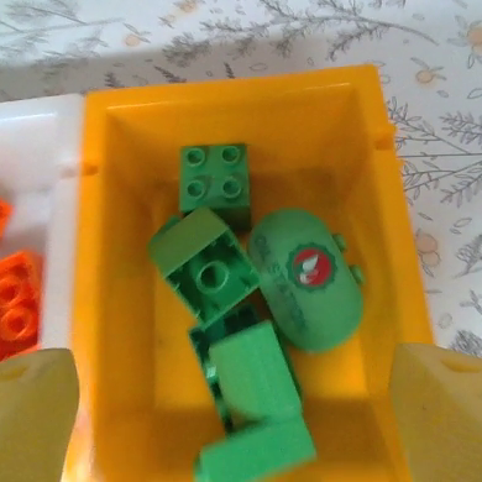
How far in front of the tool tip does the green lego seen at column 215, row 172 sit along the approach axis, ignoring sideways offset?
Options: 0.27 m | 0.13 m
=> 0.13 m
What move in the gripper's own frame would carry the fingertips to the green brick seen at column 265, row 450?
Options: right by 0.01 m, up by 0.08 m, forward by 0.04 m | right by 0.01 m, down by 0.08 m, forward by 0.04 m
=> right by 0.01 m, down by 0.08 m, forward by 0.04 m
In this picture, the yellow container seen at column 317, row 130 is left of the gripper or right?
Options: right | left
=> right
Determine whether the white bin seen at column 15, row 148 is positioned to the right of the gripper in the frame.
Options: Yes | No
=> No
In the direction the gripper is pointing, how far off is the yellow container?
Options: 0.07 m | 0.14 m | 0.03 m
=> 0.14 m
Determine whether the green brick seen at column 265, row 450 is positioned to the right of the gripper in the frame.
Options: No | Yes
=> Yes
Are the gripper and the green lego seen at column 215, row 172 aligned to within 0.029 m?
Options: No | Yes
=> Yes
